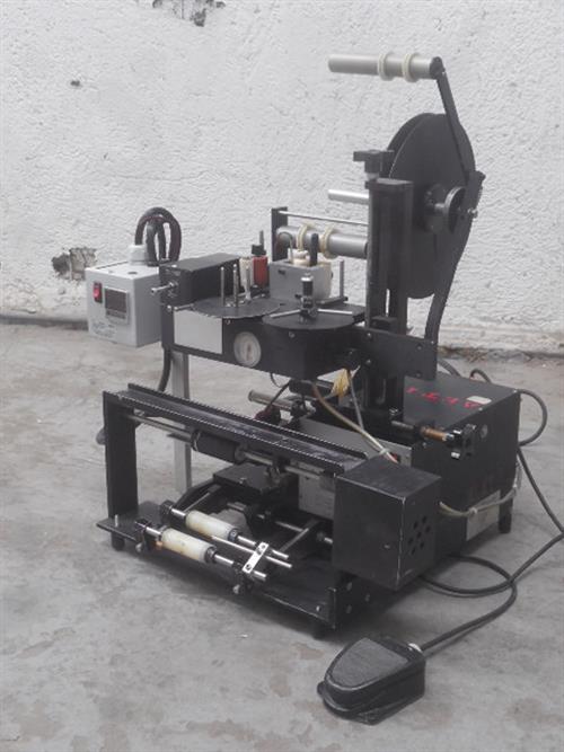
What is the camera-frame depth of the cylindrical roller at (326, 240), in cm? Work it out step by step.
Edges: (275, 235), (367, 249)
Real span parallel to the image plane ≈ 14.2 cm
Span in pixels = √((367 - 275)² + (249 - 235)²) = 93 px
Focal length ≈ 1110 px
Distance = focal length × real span / span in pixels = 1110 × 14.2 / 93 = 169.5 cm
